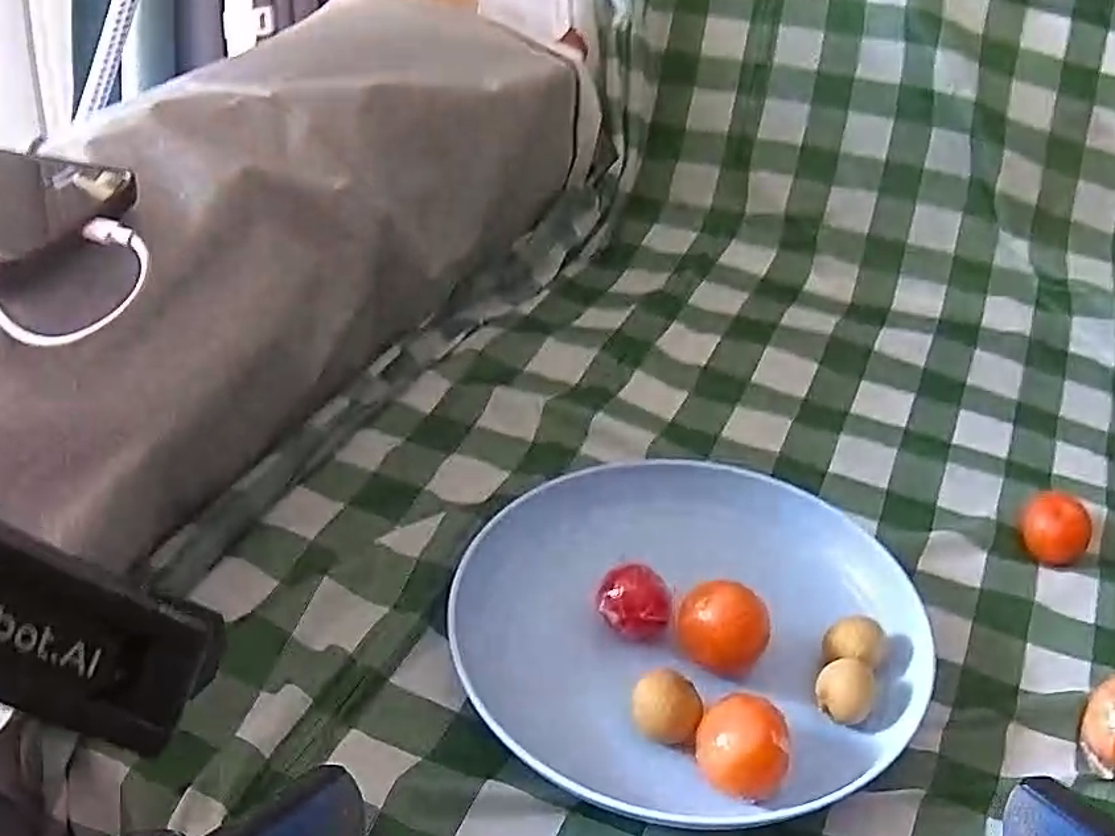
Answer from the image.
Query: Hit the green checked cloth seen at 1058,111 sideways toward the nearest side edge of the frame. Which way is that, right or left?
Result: right
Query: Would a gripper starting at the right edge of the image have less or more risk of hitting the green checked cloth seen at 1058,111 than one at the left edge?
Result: more
